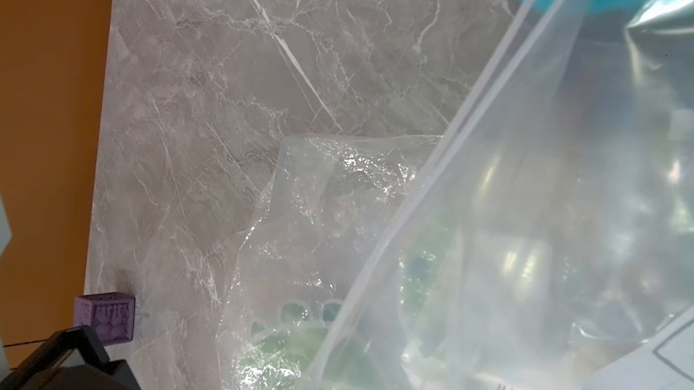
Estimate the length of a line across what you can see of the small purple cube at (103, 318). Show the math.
True span ≈ 7.2 cm
Edges: (74, 318), (133, 318)
Span in pixels = 133 − 74 = 59 px
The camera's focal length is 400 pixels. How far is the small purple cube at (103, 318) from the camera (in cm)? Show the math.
Depth = focal length × true span ÷ span in pixels = 400 × 7.2 ÷ 59 = 48.8 cm
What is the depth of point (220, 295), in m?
0.426
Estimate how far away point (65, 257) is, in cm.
66.5
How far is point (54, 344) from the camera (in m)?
0.146
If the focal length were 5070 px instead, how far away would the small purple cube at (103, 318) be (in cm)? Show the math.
Depth = focal length × true span ÷ span in pixels = 5070 × 7.2 ÷ 59 = 618.7 cm
